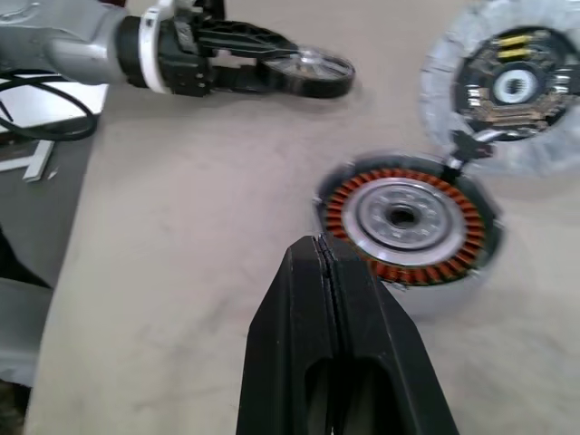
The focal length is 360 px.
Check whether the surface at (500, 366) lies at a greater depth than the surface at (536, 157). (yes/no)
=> no
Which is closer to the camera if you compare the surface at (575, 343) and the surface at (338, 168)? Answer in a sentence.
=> For the surface at (575, 343) versus the surface at (338, 168), closer to the camera is the surface at (575, 343).
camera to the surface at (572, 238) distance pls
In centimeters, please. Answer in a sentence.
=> Relative to the camera, the surface at (572, 238) sits at a depth of 18.5 cm.
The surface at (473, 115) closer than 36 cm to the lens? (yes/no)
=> yes
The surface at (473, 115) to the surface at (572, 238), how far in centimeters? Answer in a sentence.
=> From the surface at (473, 115) to the surface at (572, 238) it is 8.3 cm.
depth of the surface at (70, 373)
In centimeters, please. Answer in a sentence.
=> Measured from the camera, the surface at (70, 373) is 16.3 cm away.
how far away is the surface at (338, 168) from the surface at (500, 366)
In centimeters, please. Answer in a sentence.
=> In the real scene, the surface at (500, 366) and the surface at (338, 168) are separated by 12.3 cm, point to point.
